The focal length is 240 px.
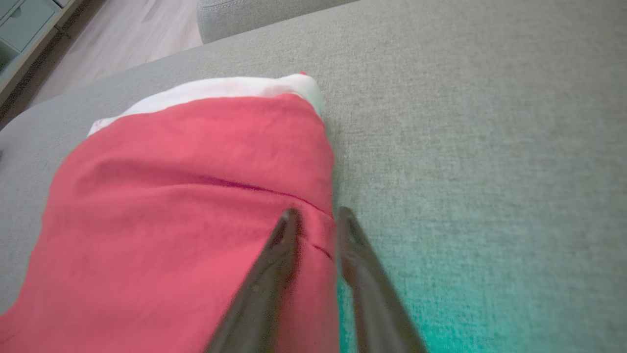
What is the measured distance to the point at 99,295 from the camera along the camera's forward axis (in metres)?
0.086

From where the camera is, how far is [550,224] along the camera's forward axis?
0.306 ft

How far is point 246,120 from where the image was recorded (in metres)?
0.104

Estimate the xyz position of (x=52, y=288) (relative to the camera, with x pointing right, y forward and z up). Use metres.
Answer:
(-0.105, 0.092, -0.037)

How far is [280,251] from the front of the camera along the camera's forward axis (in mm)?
80

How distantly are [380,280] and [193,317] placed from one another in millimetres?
60

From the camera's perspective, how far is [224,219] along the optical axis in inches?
3.76

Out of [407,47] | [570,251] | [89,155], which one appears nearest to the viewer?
[570,251]

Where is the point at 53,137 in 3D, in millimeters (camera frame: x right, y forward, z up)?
(-294, 259, 66)

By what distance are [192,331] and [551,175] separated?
151mm

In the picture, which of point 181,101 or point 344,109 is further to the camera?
point 344,109

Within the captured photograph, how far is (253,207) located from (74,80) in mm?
1975

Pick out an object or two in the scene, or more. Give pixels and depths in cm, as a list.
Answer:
- garment (186, 205): 9.7 cm

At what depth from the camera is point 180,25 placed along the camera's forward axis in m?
1.174

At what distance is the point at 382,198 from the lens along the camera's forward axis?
115 millimetres

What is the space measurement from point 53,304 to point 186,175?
7.2cm

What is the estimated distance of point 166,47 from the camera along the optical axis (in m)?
1.119

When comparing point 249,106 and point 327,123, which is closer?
point 249,106
